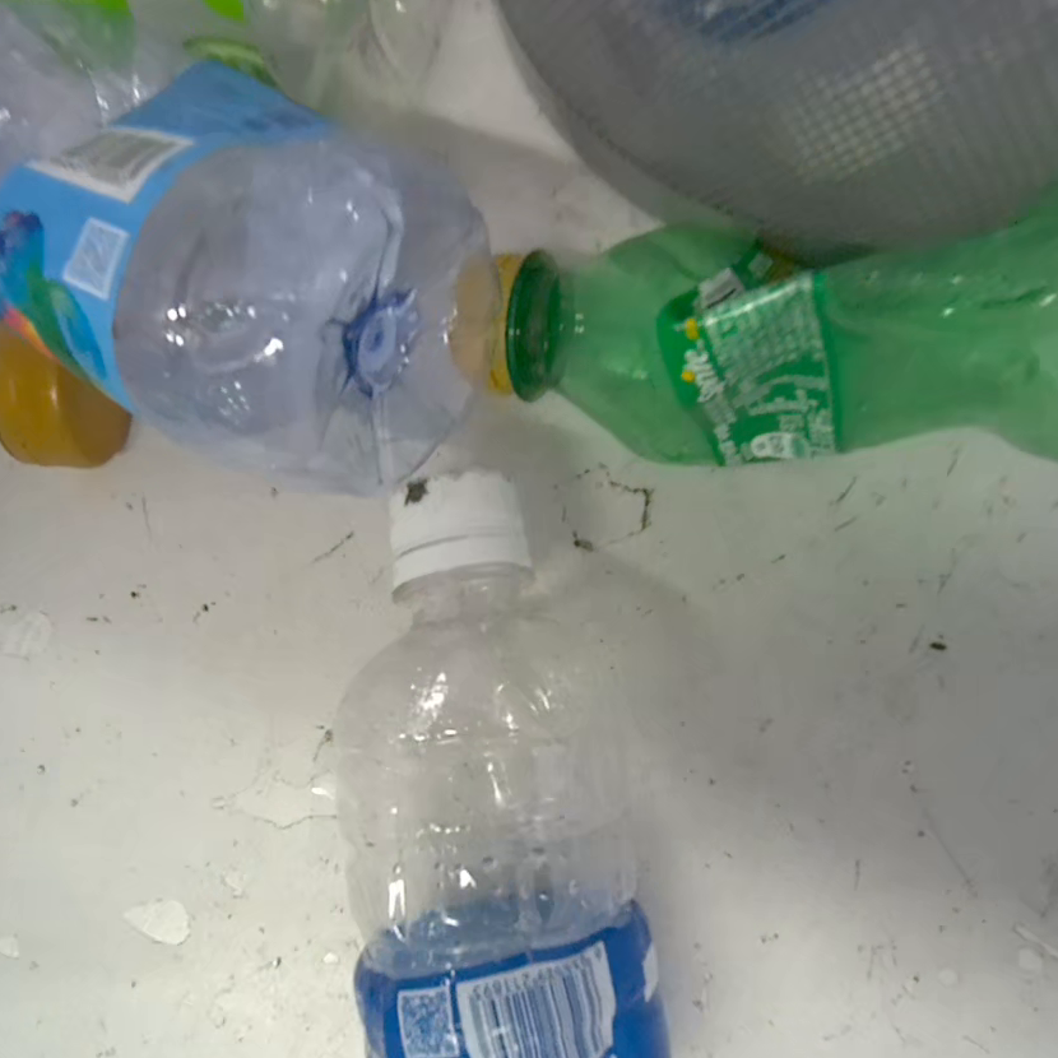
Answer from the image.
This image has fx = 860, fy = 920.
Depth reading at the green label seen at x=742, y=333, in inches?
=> It's about 6.2 in away.
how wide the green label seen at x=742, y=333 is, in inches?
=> Just about 1.2 in.
